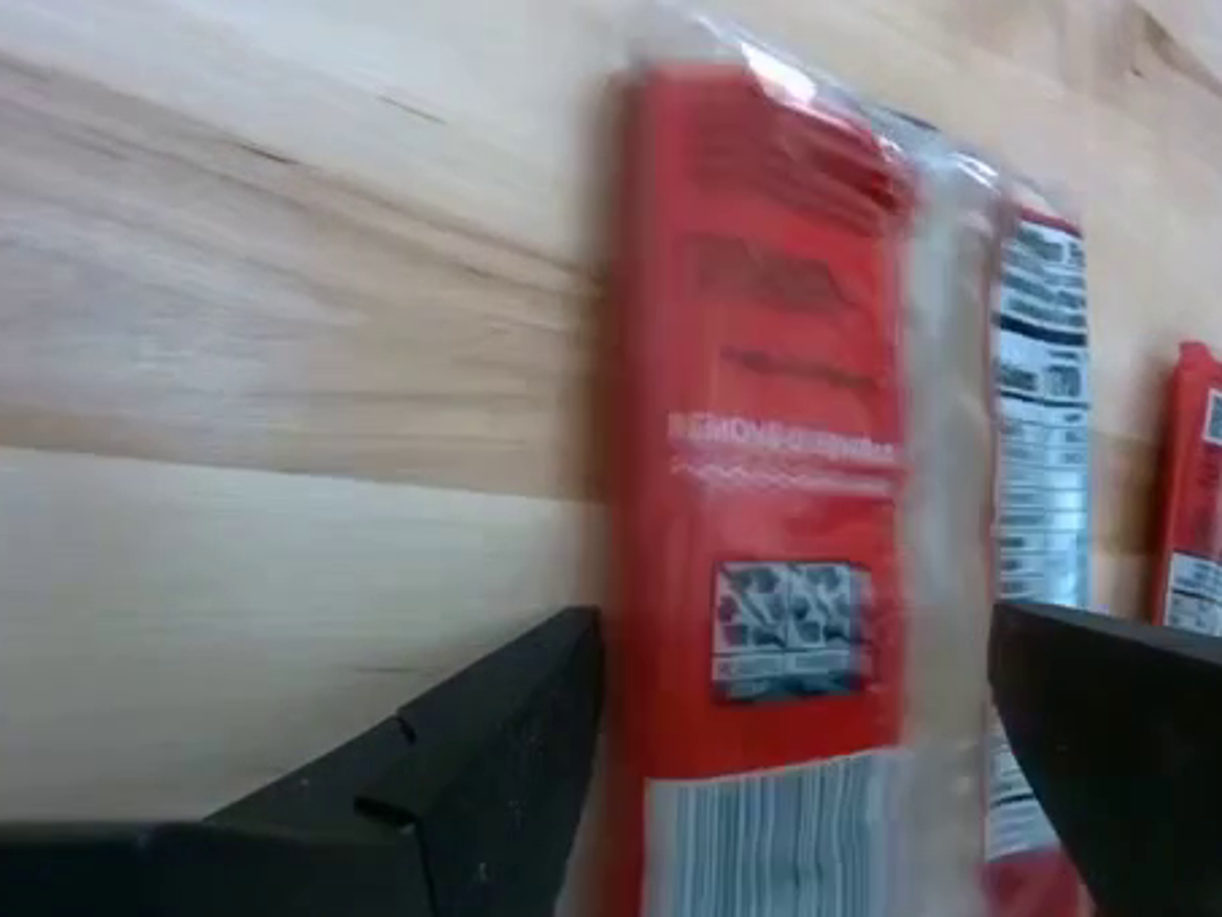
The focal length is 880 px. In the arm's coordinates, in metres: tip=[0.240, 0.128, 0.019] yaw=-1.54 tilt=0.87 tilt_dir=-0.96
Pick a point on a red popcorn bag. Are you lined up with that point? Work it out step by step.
Red popcorn bag: pixel (821, 621)
Spot straight below the gripper: (780, 647)
Gap right in the picture ≈ 0.007 m
Gap up in the picture ≈ 0.003 m
Picture right, in the arm's axes = (cos(yaw), sin(yaw)) = (cos(-1.54), sin(-1.54)) = (0.031, -1.000)
Picture up, in the arm's axes = (-sin(yaw), cos(yaw)) = (1.000, 0.031)
Move = gap right × picture right + gap up × picture up = 0.007 × (0.031, -1.000) + 0.003 × (1.000, 0.031) = (0.003, -0.007) m
Goal = tip + move = (0.240, 0.128) + (0.003, -0.007) = (0.243, 0.121) m
Distance to move = √(0.003² + (-0.007)²) = 0.008 m
Lined up (within 0.02 m)? 0.008 < 0.02, so yes
